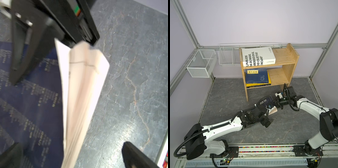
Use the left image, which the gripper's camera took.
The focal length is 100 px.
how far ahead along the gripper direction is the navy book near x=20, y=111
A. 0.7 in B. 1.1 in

B

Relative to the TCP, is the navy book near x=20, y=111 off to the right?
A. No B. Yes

A

